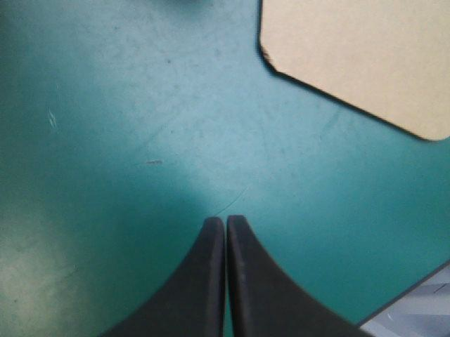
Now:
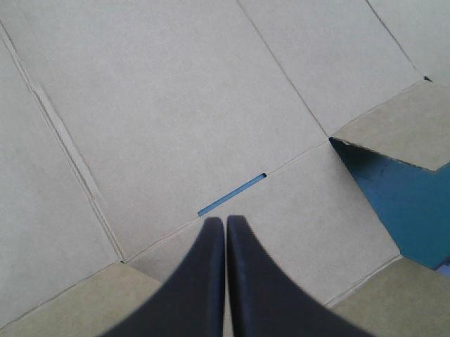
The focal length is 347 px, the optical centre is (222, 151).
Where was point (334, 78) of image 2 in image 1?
out of view
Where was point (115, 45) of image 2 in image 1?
out of view
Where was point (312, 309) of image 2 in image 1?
on the gripper
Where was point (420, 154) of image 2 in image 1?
out of view
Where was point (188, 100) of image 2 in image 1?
out of view
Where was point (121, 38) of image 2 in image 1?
out of view
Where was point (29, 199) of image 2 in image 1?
out of view
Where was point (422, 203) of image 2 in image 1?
out of view
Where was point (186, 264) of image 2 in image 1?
on the gripper
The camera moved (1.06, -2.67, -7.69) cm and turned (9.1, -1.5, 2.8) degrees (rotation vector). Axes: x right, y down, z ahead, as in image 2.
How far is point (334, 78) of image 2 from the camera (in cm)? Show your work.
In image 1: out of view, so can't triangulate
Estimated depth ~ 29.5 cm
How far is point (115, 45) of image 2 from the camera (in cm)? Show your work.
In image 1: out of view, so can't triangulate
Estimated depth ~ 27.8 cm
